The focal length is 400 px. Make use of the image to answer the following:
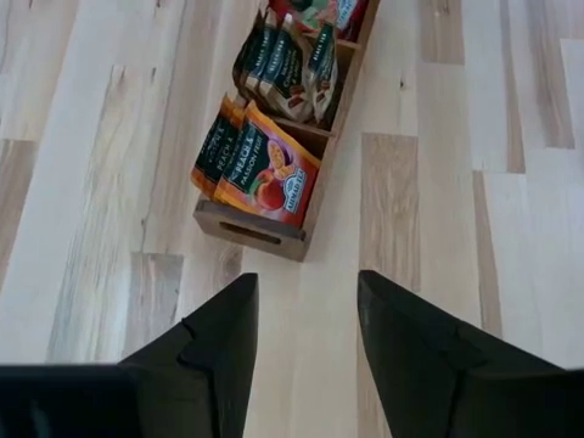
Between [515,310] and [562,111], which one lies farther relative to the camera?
[562,111]

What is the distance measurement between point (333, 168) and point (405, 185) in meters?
0.058

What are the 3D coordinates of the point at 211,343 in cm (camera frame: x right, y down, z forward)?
(-1.4, 2.1, 6.6)

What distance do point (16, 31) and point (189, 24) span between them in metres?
0.155

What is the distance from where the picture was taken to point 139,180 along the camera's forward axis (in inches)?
12.11

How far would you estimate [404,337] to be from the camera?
77mm

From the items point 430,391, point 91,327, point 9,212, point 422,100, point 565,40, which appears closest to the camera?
point 430,391

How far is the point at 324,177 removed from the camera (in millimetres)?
278

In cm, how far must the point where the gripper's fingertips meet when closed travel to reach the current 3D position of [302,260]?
18.4

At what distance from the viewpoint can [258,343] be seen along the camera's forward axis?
0.277 m

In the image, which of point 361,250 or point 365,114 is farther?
point 365,114

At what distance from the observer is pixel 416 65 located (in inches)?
13.81

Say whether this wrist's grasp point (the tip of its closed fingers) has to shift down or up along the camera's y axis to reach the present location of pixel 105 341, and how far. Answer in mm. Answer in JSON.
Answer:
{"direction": "down", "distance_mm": 67}

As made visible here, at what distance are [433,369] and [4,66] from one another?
0.414 meters

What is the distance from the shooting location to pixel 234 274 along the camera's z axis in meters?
0.290

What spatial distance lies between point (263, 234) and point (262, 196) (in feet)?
0.091

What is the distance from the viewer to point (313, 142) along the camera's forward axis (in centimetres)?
27.9

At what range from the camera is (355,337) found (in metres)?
0.282

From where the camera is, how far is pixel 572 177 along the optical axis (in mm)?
326

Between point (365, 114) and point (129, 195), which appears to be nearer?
point (129, 195)

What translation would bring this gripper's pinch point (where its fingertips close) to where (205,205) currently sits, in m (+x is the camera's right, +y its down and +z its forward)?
(-0.059, -0.029, 0.130)

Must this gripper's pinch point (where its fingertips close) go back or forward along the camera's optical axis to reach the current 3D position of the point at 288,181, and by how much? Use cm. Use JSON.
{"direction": "forward", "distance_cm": 15.4}

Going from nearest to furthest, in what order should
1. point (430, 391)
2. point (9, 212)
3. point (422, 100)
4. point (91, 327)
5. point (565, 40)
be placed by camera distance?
point (430, 391), point (91, 327), point (9, 212), point (422, 100), point (565, 40)

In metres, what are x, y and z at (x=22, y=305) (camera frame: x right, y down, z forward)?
(-0.196, 0.063, 0.276)

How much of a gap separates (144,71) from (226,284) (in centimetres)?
20.0

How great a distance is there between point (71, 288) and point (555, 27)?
0.471 m

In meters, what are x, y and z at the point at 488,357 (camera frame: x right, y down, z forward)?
(0.031, 0.022, 0.062)
